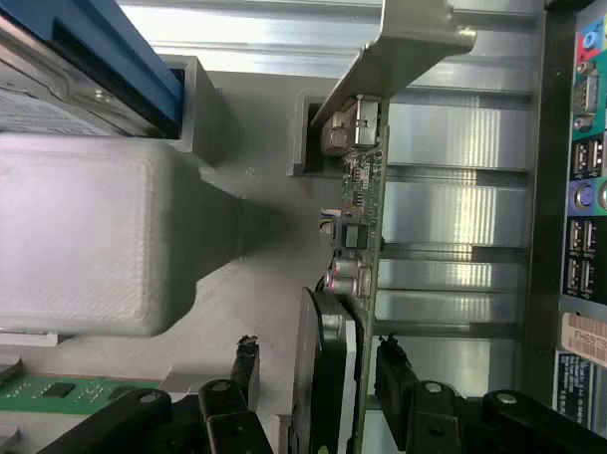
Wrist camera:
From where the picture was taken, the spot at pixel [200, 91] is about 6.3 inches away.
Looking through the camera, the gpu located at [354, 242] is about 4.9 inches away.
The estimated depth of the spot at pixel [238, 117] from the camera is 7.6 inches.
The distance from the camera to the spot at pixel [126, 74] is 4.3 inches.
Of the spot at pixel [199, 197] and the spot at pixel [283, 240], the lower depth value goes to the spot at pixel [199, 197].
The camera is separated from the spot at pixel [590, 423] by 7.3 inches.
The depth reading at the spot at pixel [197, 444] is 3.6 inches.
